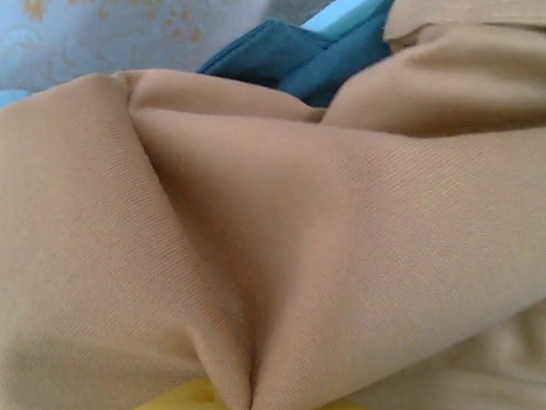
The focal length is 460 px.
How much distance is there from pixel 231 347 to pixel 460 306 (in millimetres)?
38

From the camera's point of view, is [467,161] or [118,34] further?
[118,34]

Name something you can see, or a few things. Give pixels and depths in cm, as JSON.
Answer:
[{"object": "t-shirt", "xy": [227, 241], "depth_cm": 8.8}]

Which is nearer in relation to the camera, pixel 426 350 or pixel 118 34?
pixel 426 350

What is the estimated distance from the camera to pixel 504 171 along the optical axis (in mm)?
74

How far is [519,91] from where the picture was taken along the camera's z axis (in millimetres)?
82

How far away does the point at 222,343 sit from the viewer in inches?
3.03

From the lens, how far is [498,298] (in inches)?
2.84

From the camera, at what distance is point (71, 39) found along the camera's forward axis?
0.185 m

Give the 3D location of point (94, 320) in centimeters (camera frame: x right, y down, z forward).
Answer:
(-3.1, 2.0, 7.6)

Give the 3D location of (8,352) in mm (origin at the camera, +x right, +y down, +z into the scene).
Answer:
(-49, 27, 80)

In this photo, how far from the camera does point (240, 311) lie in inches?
3.38

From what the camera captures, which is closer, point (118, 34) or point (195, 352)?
point (195, 352)

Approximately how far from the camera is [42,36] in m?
0.176

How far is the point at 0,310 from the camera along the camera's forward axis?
3.16 inches

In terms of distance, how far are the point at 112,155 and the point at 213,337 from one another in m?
0.037

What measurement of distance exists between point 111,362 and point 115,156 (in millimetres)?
38

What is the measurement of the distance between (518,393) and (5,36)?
0.198 metres
